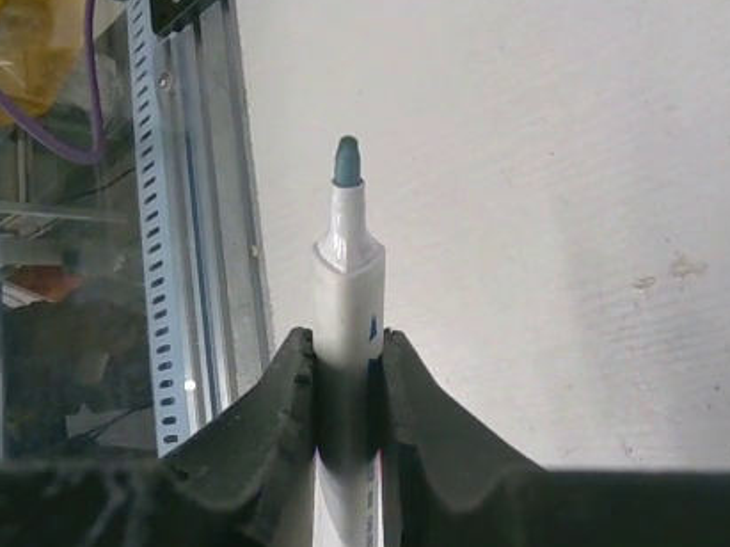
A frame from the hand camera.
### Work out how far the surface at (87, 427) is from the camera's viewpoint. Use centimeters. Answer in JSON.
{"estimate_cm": 51.2}

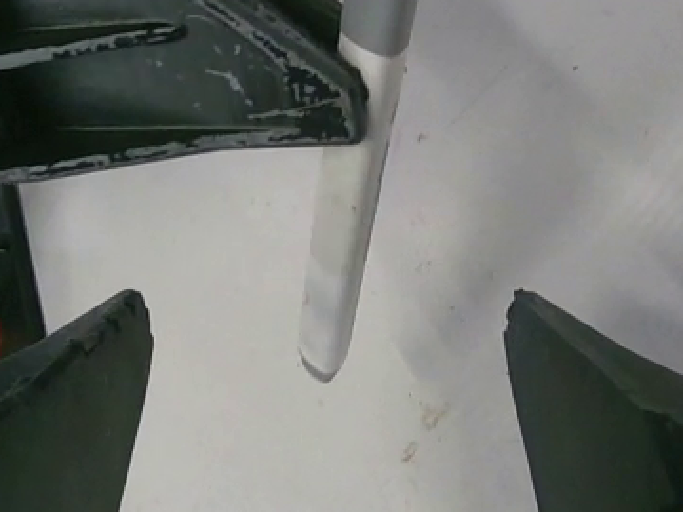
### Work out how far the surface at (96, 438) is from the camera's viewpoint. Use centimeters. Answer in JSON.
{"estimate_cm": 11.5}

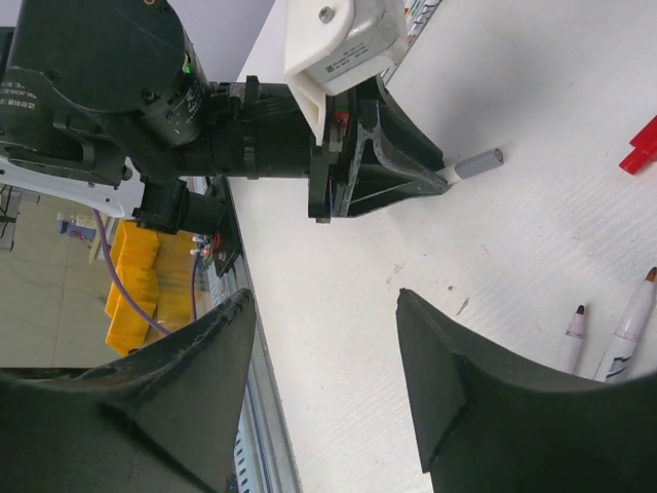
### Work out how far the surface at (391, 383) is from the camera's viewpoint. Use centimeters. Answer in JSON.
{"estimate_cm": 30.5}

